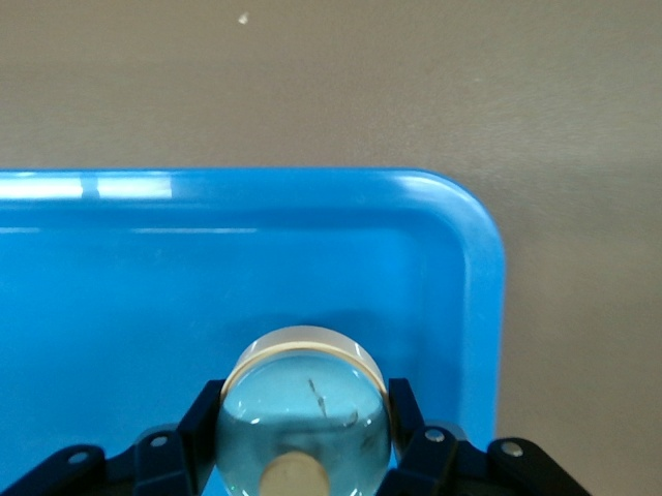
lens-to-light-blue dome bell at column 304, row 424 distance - 0.114 meters.
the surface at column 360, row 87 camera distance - 0.164 meters.
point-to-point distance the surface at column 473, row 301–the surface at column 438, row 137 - 0.069 meters.
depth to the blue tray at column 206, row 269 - 0.174 meters.
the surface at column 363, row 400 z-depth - 0.123 meters.
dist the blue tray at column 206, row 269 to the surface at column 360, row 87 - 0.101 meters.
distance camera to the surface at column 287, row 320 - 0.176 meters.
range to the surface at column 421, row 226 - 0.154 meters.
